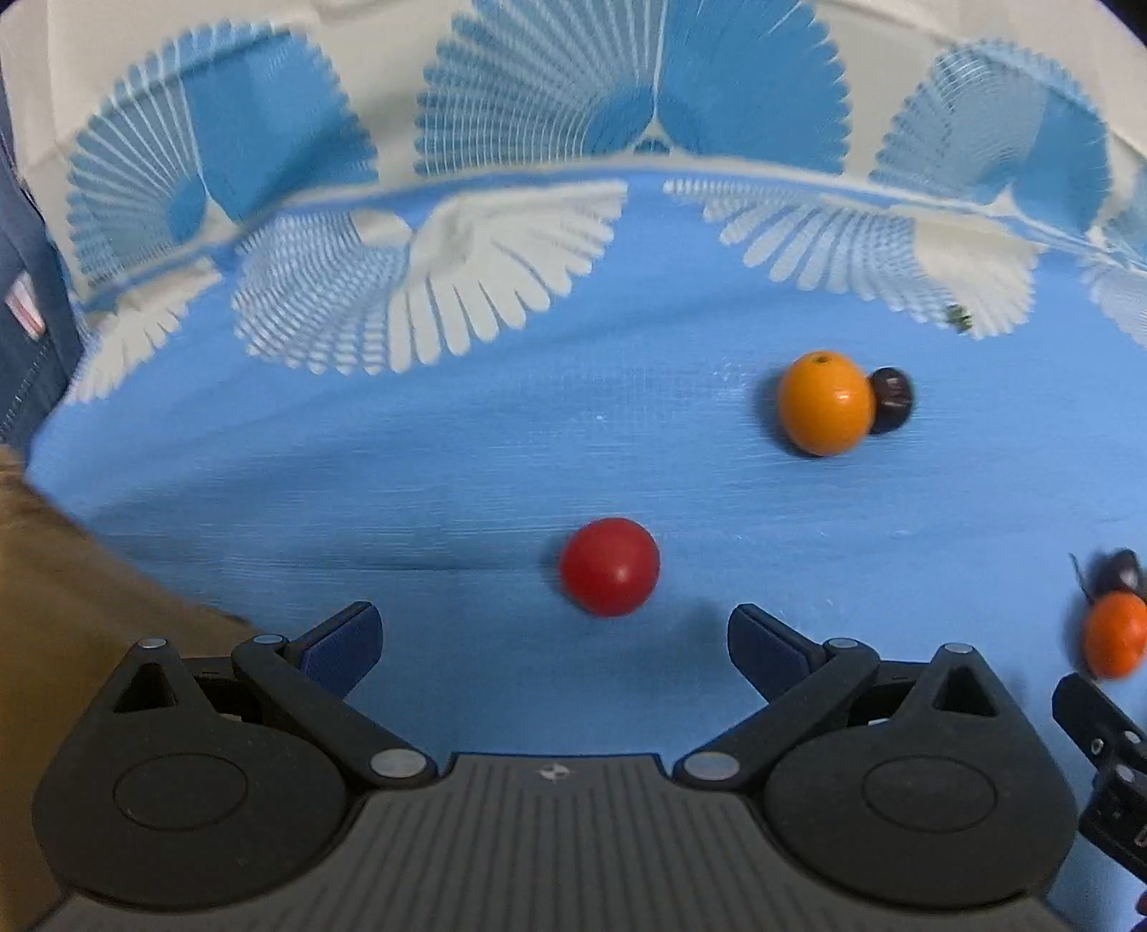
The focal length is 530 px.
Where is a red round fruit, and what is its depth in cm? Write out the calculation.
Location: (611, 564)
Endpoints: (575, 602), (646, 531)
Apparent size = √((646 - 575)² + (602 - 531)²) = 100 px
Physical size ≈ 3.1 cm
Distance from the camera = focal length · physical size / apparent size = 530 · 3.1 / 100 = 16.4 cm
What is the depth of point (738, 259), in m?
0.246
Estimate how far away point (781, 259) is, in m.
0.245
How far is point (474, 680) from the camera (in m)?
0.166
